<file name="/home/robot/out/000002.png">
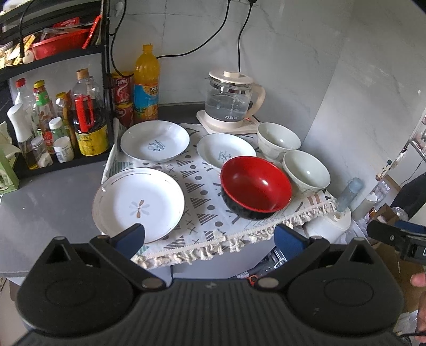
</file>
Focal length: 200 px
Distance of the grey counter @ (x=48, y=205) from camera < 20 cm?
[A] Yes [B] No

B

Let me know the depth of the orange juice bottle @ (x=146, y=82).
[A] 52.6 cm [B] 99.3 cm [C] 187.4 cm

A

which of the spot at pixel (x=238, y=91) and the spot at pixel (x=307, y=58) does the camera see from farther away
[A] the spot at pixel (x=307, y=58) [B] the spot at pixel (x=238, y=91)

A

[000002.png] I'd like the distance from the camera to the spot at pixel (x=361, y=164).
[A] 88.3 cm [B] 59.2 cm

A

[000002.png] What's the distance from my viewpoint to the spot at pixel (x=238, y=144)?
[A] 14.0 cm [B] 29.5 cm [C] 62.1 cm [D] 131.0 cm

C

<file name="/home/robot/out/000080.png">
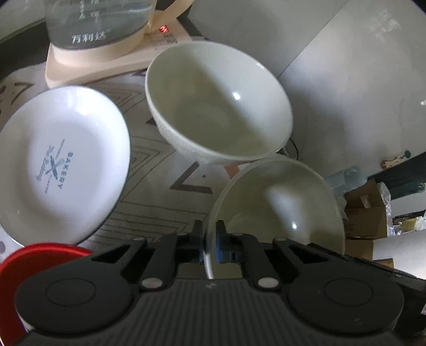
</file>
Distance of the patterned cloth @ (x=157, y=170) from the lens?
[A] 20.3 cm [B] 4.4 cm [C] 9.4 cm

A

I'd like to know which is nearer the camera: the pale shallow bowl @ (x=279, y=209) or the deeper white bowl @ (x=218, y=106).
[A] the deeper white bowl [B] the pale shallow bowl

B

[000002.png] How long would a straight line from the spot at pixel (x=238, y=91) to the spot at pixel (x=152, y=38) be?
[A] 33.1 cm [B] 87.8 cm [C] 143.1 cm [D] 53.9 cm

A

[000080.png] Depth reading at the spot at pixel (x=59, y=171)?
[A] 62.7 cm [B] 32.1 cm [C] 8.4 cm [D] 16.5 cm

D

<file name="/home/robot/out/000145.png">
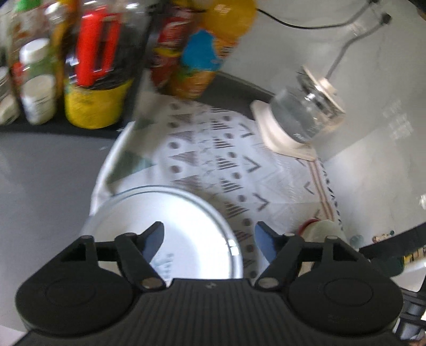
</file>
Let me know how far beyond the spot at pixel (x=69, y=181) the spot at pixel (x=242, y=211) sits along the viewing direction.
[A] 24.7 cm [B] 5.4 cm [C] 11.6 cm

C

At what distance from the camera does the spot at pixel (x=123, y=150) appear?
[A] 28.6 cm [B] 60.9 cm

A

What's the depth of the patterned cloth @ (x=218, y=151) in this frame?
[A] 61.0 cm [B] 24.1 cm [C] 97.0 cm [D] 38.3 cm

D

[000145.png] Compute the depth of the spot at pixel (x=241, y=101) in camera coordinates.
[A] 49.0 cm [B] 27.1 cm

A

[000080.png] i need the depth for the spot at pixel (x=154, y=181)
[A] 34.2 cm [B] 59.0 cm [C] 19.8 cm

C

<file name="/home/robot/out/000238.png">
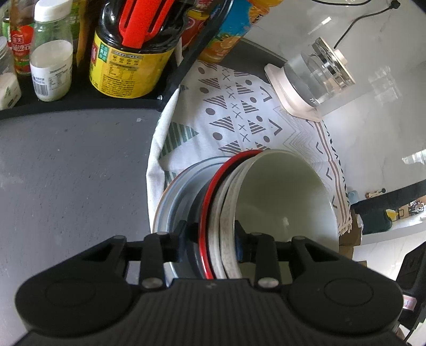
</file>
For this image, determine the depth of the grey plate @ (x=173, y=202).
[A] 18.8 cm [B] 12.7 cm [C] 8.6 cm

A

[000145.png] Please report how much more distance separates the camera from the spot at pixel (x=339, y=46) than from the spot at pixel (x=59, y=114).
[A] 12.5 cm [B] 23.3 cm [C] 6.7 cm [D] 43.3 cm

A

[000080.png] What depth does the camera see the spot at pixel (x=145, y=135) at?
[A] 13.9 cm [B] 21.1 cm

B

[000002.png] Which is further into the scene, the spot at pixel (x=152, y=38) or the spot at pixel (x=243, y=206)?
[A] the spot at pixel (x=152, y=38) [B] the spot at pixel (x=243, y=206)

A

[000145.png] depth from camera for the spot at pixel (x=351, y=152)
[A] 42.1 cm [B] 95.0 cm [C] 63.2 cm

B

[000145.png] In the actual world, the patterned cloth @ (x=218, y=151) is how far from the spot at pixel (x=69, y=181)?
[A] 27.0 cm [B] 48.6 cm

A

